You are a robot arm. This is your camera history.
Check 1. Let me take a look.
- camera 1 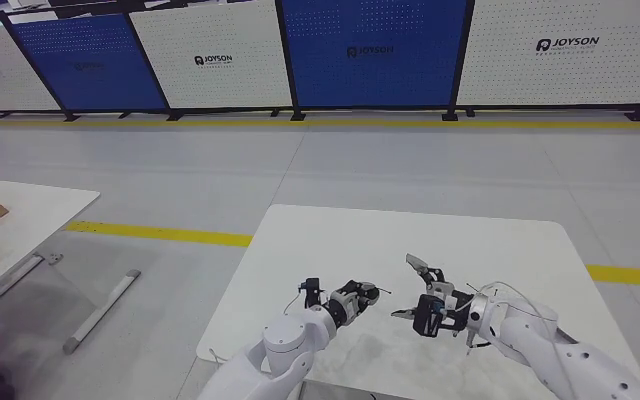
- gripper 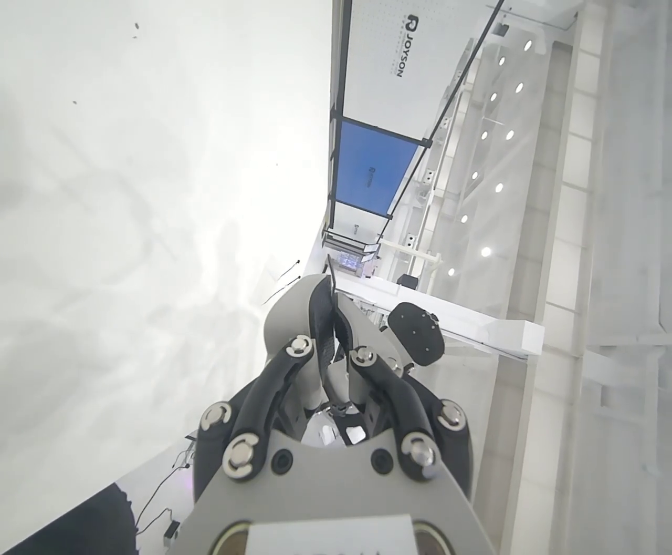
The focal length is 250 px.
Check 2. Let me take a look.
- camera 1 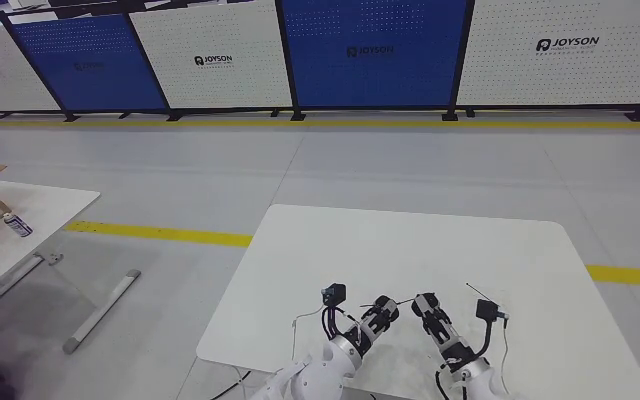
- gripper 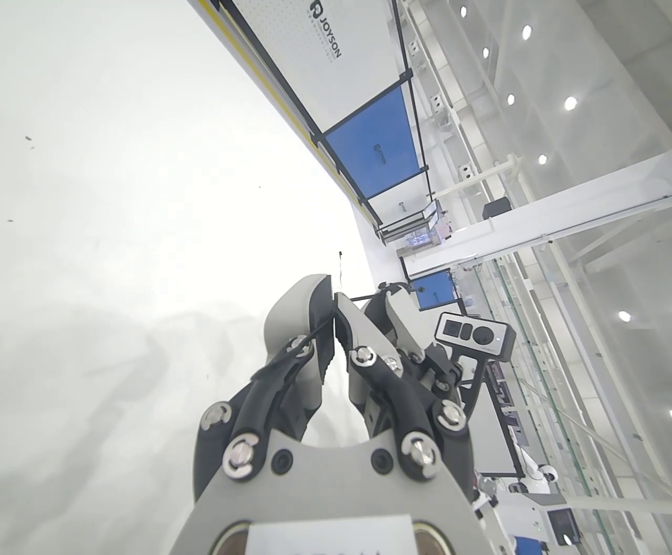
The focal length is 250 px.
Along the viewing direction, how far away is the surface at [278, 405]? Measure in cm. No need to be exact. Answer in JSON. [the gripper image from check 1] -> {"value_cm": 8}
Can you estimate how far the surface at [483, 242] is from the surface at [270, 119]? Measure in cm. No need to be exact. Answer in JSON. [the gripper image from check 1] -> {"value_cm": 520}
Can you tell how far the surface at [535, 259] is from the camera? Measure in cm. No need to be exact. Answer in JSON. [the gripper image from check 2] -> {"value_cm": 411}
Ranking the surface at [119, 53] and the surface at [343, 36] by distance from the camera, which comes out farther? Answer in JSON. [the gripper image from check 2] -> {"value": "surface at [343, 36]"}
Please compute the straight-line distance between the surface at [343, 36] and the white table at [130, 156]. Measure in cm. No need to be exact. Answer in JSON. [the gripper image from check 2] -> {"value_cm": 234}
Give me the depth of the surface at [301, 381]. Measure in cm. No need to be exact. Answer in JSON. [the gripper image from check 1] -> {"value_cm": 10}
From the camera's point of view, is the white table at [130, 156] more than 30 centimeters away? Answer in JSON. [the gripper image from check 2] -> {"value": false}
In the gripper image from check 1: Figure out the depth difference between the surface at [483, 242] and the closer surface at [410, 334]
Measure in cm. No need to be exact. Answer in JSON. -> {"value_cm": 426}
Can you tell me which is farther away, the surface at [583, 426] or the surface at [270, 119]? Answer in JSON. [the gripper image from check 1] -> {"value": "surface at [583, 426]"}
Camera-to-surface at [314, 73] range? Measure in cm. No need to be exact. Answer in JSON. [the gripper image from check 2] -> {"value_cm": 188}
